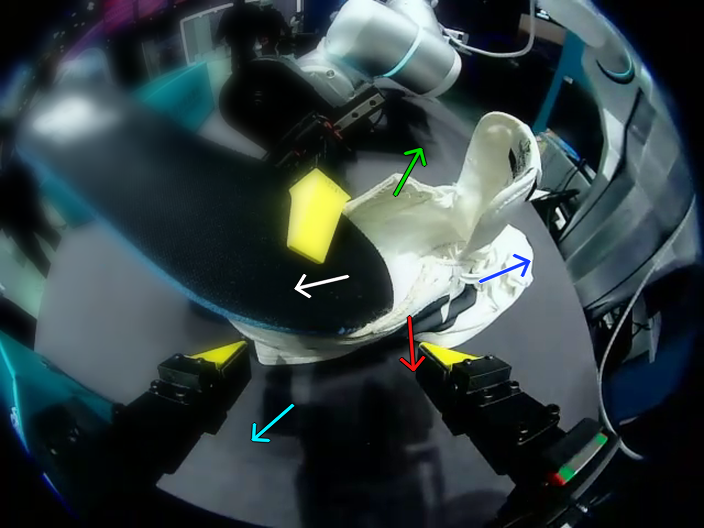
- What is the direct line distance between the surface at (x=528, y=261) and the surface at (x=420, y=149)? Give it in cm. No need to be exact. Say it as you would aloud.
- Twenty-six centimetres
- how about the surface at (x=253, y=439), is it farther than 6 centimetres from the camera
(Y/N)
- Y
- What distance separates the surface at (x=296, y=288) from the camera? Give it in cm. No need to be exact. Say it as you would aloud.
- Nine centimetres
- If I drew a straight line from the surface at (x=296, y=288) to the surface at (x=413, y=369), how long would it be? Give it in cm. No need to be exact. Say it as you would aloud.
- Fourteen centimetres
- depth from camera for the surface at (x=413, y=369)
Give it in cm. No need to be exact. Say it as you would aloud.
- Eighteen centimetres
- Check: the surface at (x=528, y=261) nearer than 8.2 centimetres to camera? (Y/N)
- N
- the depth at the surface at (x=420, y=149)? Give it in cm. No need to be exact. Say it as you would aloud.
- Thirty-five centimetres
